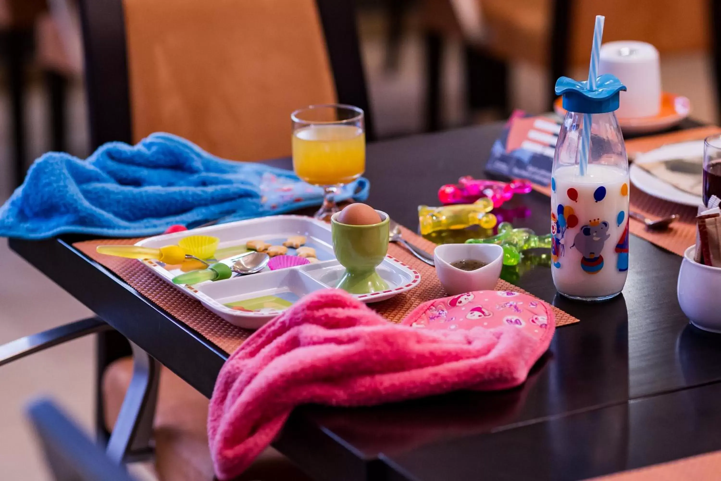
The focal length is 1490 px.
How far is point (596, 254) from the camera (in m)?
1.30
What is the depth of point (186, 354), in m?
1.28
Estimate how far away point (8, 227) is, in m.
1.53
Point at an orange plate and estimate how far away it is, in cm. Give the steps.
Location: (649, 123)
Opposite edges: (559, 115), (690, 110)
Apparent size = √((690 - 559)² + (115 - 110)²) = 131 px
Actual size ≈ 16.0 cm
Distance = focal length · actual size / apparent size = 1490 · 16.0 / 131 = 182.0 cm
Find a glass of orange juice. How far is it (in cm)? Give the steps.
Location: (328, 148)
Opposite edges: (328, 219), (329, 105)
Apparent size = √((329 - 328)² + (219 - 105)²) = 114 px
Actual size ≈ 12.1 cm
Distance = focal length · actual size / apparent size = 1490 · 12.1 / 114 = 158.1 cm
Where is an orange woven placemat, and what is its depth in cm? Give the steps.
Location: (235, 333)
Opposite edges: (76, 246), (574, 319)
Apparent size = √((574 - 76)² + (319 - 246)²) = 503 px
Actual size ≈ 45.0 cm
Distance = focal length · actual size / apparent size = 1490 · 45.0 / 503 = 133.3 cm
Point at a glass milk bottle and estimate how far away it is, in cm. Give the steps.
Location: (590, 193)
Opposite edges: (590, 299), (600, 76)
Apparent size = √((600 - 590)² + (299 - 76)²) = 223 px
Actual size ≈ 19.5 cm
Distance = focal length · actual size / apparent size = 1490 · 19.5 / 223 = 130.3 cm
